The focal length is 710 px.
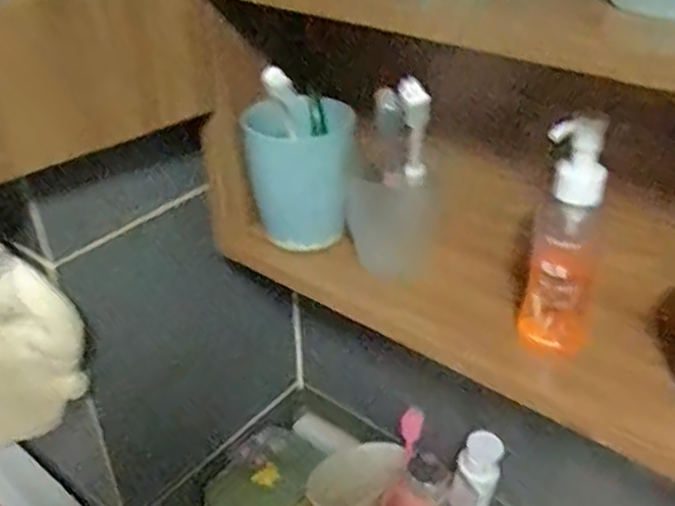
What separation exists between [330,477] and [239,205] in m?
0.303

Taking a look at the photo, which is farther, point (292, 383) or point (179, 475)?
point (292, 383)

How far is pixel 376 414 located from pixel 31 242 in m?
0.514

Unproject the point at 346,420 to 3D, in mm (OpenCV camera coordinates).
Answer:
(11, 203, 861)

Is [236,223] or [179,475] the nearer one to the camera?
[236,223]

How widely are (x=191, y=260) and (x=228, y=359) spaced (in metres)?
0.144

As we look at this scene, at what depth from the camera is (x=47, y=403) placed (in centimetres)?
54.7

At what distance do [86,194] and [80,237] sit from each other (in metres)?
0.042

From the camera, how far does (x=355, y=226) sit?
54.7cm

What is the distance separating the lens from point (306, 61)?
54.3 centimetres

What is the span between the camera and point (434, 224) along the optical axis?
0.559 metres

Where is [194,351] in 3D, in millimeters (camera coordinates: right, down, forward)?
(-139, 96, 690)

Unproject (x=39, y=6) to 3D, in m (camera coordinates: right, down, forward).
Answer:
(-0.163, -0.135, 0.389)

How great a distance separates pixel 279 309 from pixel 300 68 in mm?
293

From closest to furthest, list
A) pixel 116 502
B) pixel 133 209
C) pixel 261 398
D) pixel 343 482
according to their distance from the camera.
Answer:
pixel 133 209 → pixel 116 502 → pixel 343 482 → pixel 261 398

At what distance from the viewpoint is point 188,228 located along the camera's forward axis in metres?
0.606

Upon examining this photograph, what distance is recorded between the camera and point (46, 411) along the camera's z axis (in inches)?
21.80

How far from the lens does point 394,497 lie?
652 mm

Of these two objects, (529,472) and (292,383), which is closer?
(529,472)

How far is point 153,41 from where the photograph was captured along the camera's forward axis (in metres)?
0.458

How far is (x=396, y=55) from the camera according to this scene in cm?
53.8

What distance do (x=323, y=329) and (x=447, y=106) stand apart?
36.7cm

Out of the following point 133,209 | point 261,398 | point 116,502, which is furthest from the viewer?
point 261,398
